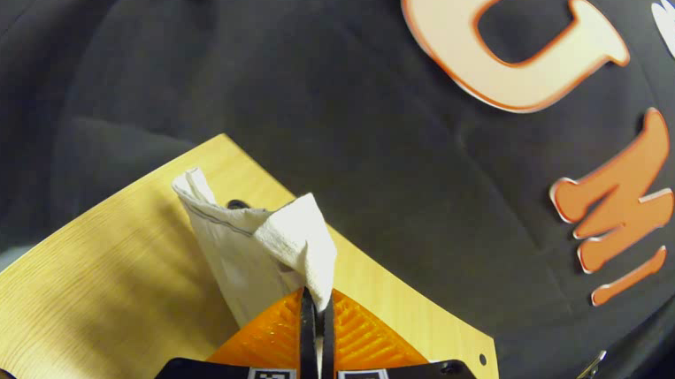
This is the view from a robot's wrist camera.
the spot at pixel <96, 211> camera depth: 26.3 centimetres
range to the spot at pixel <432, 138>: 41.4 centimetres
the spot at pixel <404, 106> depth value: 39.5 centimetres
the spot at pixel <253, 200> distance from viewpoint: 50.8 centimetres
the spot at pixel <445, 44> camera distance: 31.4 centimetres
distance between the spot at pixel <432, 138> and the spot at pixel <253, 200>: 33.6 centimetres
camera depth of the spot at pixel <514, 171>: 39.6 centimetres
